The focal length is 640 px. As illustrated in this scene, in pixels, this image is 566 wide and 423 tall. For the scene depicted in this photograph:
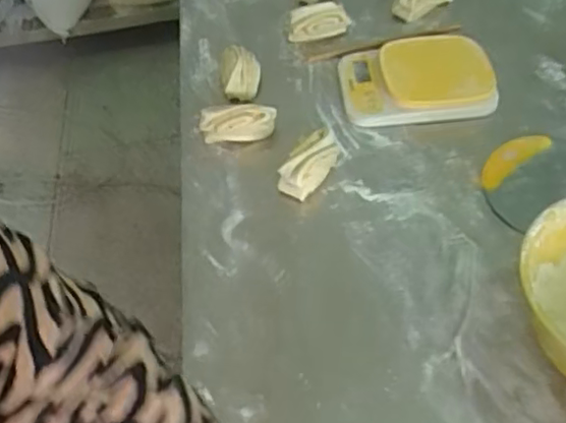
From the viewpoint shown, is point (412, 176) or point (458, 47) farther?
point (458, 47)

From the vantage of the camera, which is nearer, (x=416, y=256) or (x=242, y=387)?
(x=242, y=387)

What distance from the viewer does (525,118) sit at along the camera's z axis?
2.715 feet

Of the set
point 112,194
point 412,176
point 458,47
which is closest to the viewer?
point 412,176

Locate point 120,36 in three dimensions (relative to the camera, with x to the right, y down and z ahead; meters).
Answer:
(-0.536, -0.580, 2.111)

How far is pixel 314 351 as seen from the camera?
62.1cm

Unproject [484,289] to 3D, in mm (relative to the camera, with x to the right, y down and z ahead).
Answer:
(206, 80, 655)

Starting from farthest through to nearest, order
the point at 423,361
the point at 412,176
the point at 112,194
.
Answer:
the point at 112,194 → the point at 412,176 → the point at 423,361

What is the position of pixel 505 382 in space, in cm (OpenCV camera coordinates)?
(20.4, 15.7, 58.7)

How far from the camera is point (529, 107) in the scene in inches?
32.87

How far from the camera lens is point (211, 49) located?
3.114 ft

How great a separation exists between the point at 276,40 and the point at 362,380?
573mm

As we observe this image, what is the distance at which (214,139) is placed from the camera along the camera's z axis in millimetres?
829

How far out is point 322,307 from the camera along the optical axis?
655 millimetres

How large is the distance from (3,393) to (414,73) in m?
0.72

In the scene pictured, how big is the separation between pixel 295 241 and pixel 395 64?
1.041ft

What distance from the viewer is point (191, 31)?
99.3cm

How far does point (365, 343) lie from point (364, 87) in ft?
1.26

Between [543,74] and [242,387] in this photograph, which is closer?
[242,387]

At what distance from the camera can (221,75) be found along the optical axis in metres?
0.88

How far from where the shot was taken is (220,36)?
38.24 inches

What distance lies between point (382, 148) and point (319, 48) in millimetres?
234

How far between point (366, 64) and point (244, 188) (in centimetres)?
26.4
